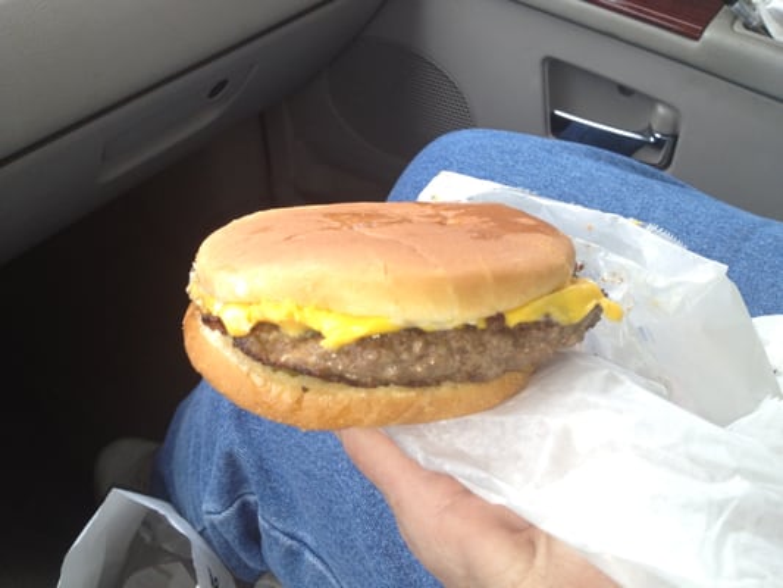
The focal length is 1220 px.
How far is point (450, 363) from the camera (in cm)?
35.1
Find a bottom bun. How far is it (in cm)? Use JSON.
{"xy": [331, 396], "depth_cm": 35.1}
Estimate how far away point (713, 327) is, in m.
0.391
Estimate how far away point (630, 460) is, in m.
0.339
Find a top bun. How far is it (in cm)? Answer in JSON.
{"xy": [387, 259], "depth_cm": 33.5}
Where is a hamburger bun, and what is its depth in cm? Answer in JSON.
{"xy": [366, 303], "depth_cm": 32.9}
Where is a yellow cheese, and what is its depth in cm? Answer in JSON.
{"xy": [367, 327], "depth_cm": 33.2}
